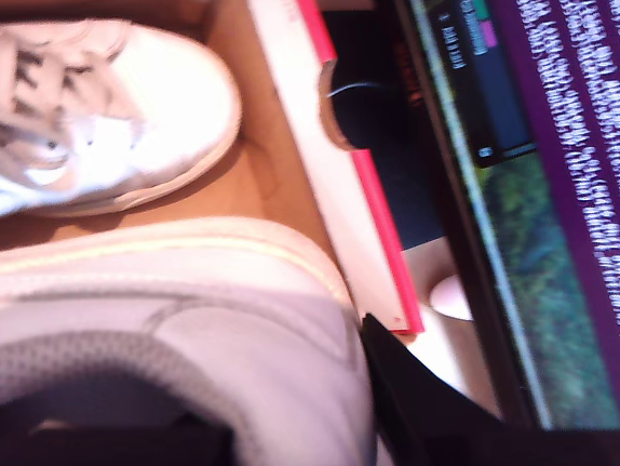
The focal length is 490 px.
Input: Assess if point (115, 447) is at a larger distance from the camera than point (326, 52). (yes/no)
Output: No
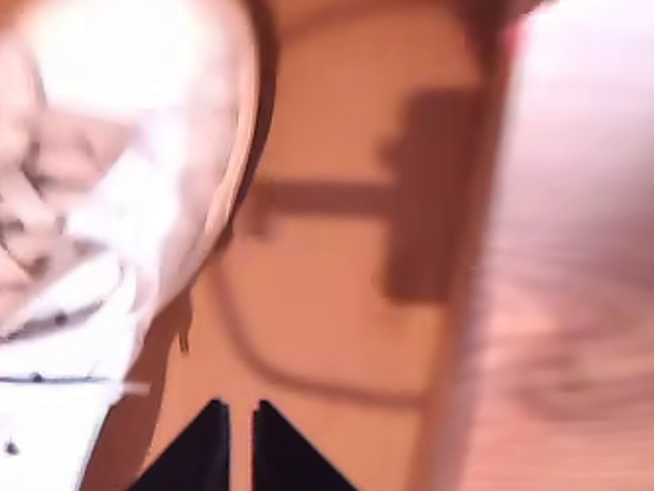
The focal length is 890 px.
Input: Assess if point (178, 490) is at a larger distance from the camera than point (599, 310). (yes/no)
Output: No
